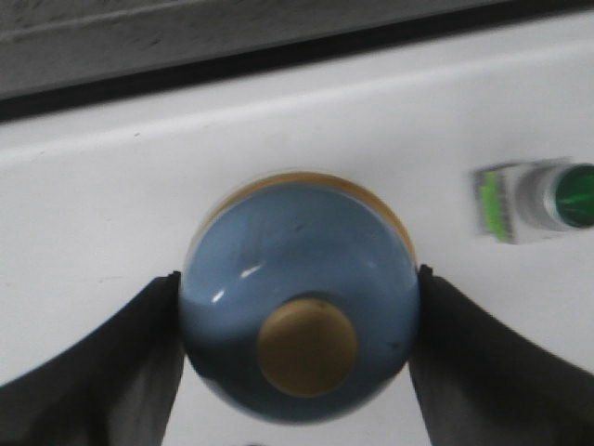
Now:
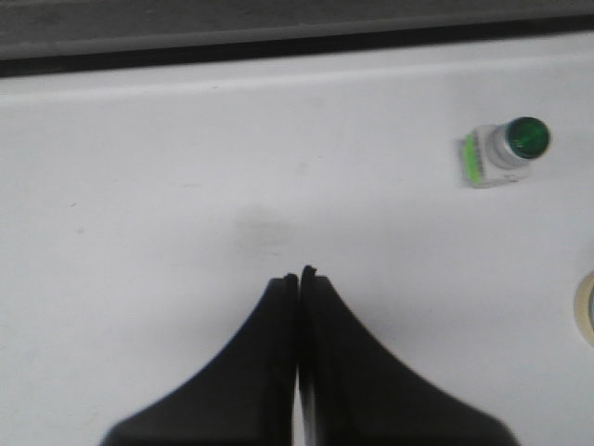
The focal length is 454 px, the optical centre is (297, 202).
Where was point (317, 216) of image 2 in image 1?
hidden
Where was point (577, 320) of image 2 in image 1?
out of view
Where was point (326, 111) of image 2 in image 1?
[294, 151]
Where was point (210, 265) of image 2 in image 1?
hidden
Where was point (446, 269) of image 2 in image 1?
hidden
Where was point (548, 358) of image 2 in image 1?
out of view
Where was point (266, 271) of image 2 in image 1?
hidden
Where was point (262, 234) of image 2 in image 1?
hidden
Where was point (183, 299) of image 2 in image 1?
hidden
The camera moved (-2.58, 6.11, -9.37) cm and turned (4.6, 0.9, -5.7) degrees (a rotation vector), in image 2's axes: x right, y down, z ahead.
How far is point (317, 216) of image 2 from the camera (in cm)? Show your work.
Match in image 1: hidden, so can't triangulate
Estimated depth ≈ 33.6 cm
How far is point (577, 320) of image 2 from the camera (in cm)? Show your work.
Match in image 1: out of view, so can't triangulate
Estimated depth ≈ 32.7 cm
